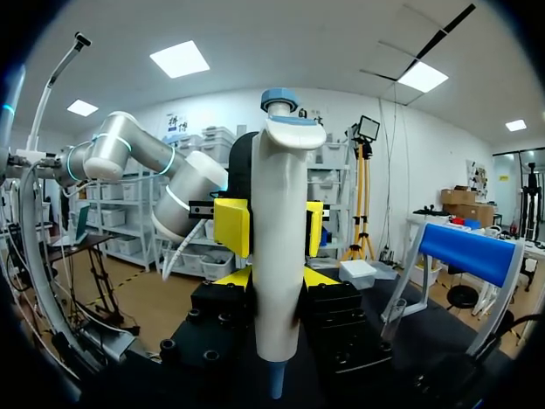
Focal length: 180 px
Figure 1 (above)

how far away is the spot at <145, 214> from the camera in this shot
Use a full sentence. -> Along the camera's viewing axis, the spot at <145, 214> is 2.25 metres out.
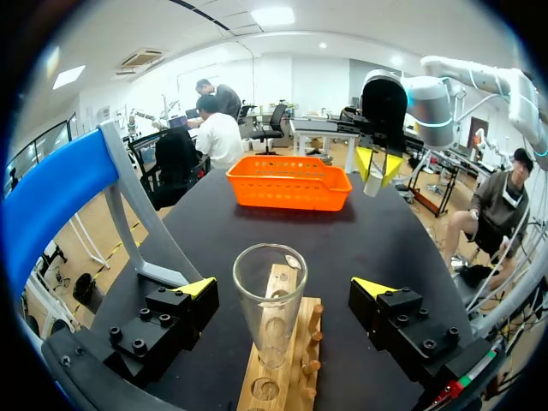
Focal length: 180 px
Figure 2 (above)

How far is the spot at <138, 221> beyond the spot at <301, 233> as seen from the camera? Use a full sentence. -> Relative to the spot at <301, 233>, the spot at <138, 221> is further back by 1.32 metres.
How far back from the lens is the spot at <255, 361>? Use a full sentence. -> The range from the camera to the spot at <255, 361> is 0.16 metres.
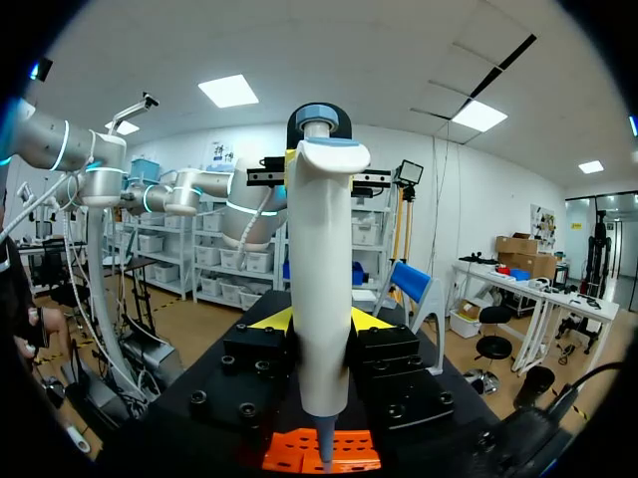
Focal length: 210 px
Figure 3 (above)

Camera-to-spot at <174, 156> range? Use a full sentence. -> The spot at <174, 156> is at a depth of 2.84 metres.
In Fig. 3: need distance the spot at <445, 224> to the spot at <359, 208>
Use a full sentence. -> Going straight from the spot at <445, 224> to the spot at <359, 208> covers 1.48 metres.
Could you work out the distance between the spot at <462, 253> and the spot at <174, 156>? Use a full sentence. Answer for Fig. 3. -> The spot at <174, 156> lies at a distance from the spot at <462, 253> of about 4.98 metres.
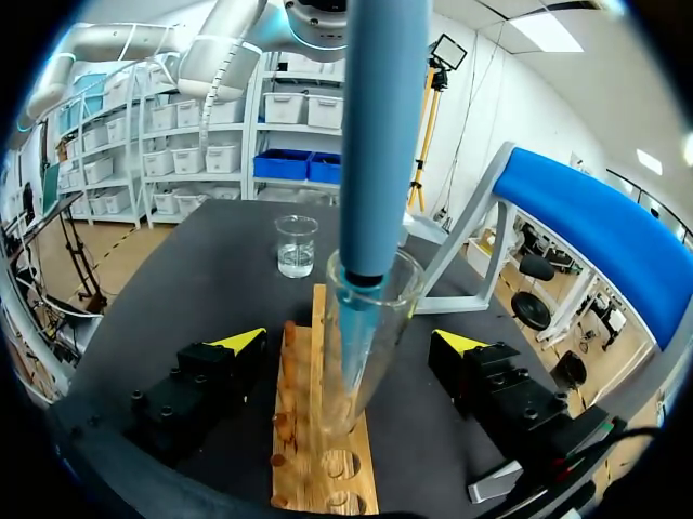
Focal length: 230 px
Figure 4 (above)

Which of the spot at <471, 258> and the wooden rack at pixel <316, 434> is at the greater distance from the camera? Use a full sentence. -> In this photo, of the spot at <471, 258> and the wooden rack at pixel <316, 434>, the more distant one is the spot at <471, 258>.
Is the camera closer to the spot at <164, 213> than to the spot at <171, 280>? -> no
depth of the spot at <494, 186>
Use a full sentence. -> From the lens, the spot at <494, 186> is about 0.23 metres away.
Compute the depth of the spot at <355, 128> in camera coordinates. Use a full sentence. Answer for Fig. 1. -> The spot at <355, 128> lies at roughly 1.52 metres from the camera.
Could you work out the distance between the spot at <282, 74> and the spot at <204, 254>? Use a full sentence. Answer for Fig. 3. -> The spot at <282, 74> and the spot at <204, 254> sit about 2.23 metres from each other.
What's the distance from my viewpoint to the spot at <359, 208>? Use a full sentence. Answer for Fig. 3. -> The camera's distance to the spot at <359, 208> comes out to 2.17 metres.
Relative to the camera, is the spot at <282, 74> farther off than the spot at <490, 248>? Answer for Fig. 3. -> no
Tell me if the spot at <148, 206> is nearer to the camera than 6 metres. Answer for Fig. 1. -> yes
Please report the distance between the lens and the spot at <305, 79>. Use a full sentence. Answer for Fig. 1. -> The camera's distance to the spot at <305, 79> comes out to 2.06 metres.
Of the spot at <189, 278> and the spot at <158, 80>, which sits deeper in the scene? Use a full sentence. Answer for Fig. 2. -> Given the spot at <189, 278> and the spot at <158, 80>, the farther one from the lens is the spot at <158, 80>.
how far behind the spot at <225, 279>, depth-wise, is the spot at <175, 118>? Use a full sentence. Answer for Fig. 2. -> Measured from the camera, the spot at <175, 118> sits behind the spot at <225, 279> by 1.35 metres.
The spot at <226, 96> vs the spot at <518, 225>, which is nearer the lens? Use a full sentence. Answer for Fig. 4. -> In the depth comparison of the spot at <226, 96> and the spot at <518, 225>, the closer one is the spot at <226, 96>.
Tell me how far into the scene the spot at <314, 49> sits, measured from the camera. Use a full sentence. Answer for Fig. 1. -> The spot at <314, 49> sits 1.41 metres from the camera.
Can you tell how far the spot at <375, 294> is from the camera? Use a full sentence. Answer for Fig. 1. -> The image puts the spot at <375, 294> at a depth of 0.49 metres.
